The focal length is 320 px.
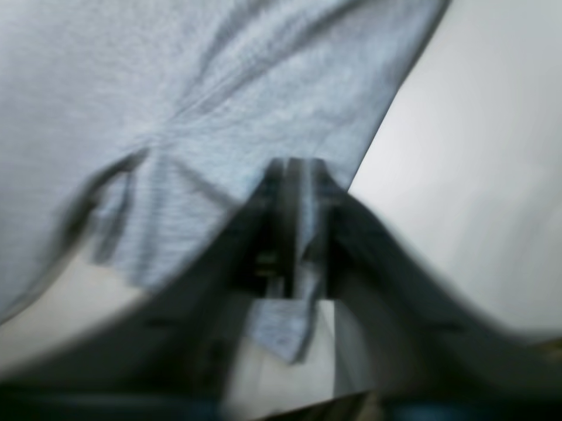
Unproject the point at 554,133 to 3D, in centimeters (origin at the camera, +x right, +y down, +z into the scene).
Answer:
(11.0, -3.1, 12.1)

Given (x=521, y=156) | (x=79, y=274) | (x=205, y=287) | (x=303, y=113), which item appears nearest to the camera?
(x=205, y=287)

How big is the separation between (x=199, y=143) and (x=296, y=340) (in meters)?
0.121

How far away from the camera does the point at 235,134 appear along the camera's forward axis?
0.183 m

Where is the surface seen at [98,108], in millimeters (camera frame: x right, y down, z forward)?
(-126, -71, 231)

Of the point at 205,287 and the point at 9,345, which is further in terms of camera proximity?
the point at 9,345

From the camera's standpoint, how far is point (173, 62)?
20.6 centimetres

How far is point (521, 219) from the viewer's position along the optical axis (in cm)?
12.2

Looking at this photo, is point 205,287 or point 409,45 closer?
point 205,287

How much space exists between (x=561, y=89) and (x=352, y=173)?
0.091 metres

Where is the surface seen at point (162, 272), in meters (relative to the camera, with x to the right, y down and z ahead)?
(-0.069, 0.037, 0.193)

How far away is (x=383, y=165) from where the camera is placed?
0.147 meters

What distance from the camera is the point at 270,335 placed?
0.525 ft

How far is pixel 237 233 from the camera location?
8.1 cm

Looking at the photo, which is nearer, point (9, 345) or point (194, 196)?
point (194, 196)

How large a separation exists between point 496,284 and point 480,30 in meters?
0.111

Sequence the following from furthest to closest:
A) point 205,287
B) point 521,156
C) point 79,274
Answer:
point 79,274, point 521,156, point 205,287

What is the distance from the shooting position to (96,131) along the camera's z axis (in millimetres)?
229

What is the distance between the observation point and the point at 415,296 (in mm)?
61

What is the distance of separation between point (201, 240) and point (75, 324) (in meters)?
0.117

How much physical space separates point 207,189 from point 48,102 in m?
0.166

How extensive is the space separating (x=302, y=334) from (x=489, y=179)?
0.356ft

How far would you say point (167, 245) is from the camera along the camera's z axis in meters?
0.195
